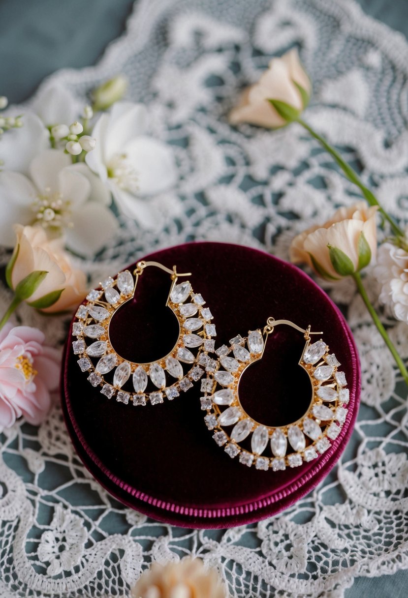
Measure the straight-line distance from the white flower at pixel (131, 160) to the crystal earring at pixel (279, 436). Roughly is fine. It comes to 10 cm.
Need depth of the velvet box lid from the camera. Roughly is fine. About 23 cm from the camera.
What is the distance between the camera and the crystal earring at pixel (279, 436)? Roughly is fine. Estimated at 22 cm.
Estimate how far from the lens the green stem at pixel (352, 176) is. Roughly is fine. The camera is 26 cm from the green stem at pixel (352, 176).
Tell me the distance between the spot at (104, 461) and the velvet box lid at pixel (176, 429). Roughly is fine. ~2 cm
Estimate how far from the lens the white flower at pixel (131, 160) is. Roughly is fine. Maybe 27 cm.
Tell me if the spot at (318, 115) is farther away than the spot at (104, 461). yes
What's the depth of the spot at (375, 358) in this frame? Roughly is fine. About 26 cm from the camera.
